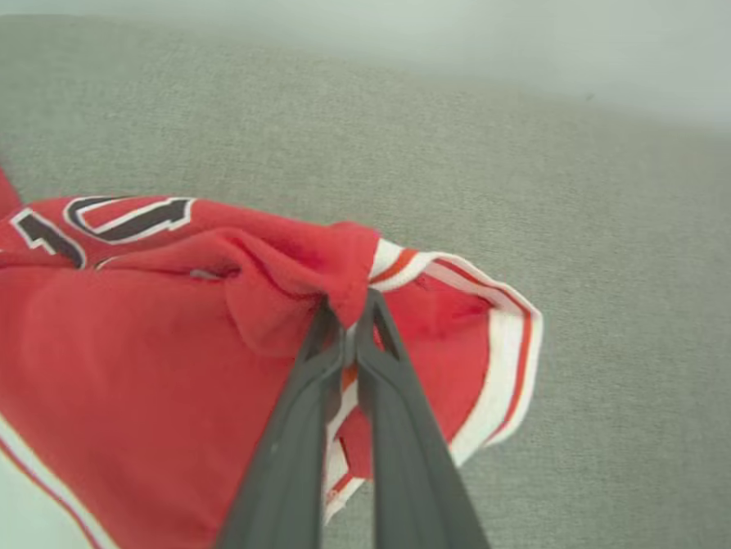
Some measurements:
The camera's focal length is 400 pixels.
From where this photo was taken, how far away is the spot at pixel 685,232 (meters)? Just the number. 0.282
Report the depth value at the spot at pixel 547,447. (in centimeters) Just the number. 19.9
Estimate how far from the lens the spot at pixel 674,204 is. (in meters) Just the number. 0.293
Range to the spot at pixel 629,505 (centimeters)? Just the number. 20.1
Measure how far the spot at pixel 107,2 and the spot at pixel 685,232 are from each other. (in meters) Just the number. 0.530
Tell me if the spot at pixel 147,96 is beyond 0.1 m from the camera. yes
